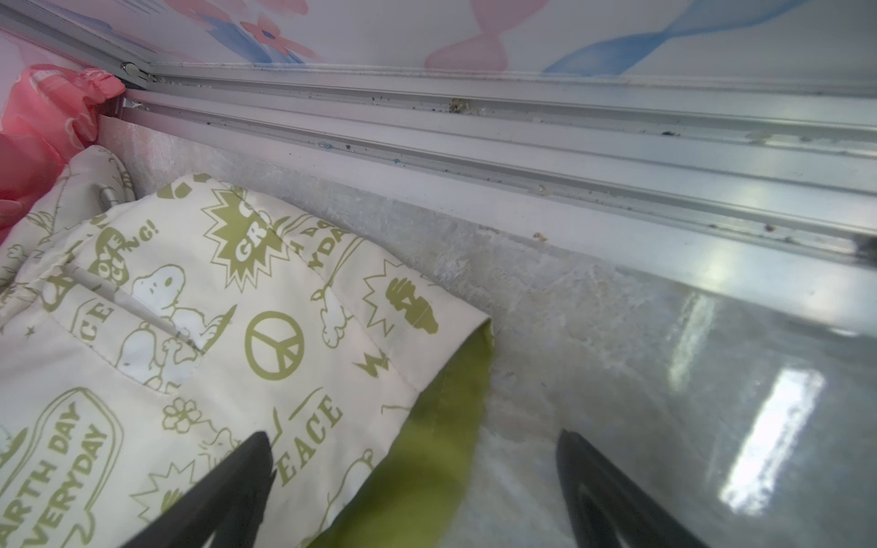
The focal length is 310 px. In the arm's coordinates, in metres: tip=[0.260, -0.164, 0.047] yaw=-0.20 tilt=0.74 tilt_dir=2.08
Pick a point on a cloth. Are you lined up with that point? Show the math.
Cloth: at (202, 318)
Spot straight below the gripper: (455, 413)
Offset right in the image: about -0.118 m
Offset up in the image: about 0.034 m
Image right, in the arm's axes = (cos(yaw), sin(yaw)) = (cos(-0.20), sin(-0.20)) = (0.980, -0.199)
Image up, in the arm's axes = (-sin(yaw), cos(yaw)) = (0.199, 0.980)
Move = offset right * image right + offset up * image up = -0.118 * (0.980, -0.199) + 0.034 * (0.199, 0.980) = (-0.109, 0.057) m
Target = tip + move = (0.260, -0.164) + (-0.109, 0.057) = (0.151, -0.107) m
Length of the move = sqrt((-0.109)^2 + 0.057^2) = 0.123 m
Lined up (within 0.02 m)? 0.123 >= 0.02, so no
